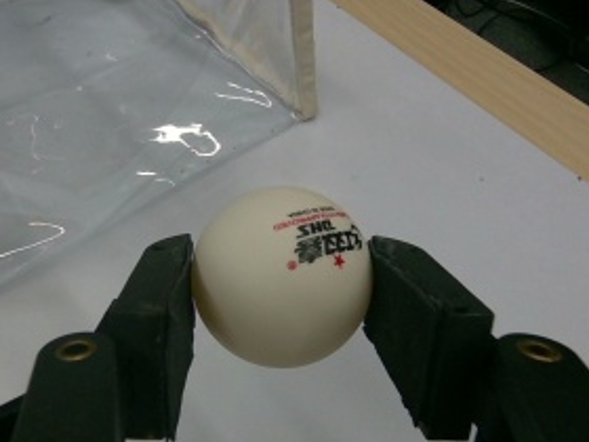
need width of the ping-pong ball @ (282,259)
3.3 centimeters
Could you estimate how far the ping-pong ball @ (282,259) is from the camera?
7.7 centimeters
